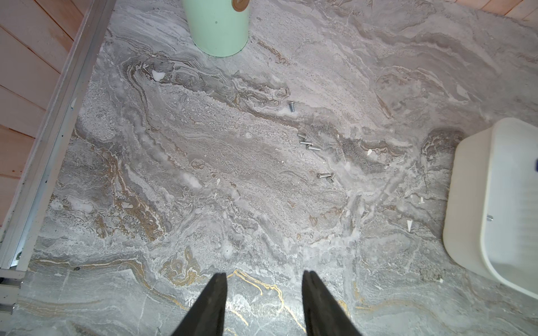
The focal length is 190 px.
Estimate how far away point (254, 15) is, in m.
0.359
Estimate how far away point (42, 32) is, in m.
0.307
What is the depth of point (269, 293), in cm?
27.3
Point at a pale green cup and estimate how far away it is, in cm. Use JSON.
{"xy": [217, 19], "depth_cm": 27.2}
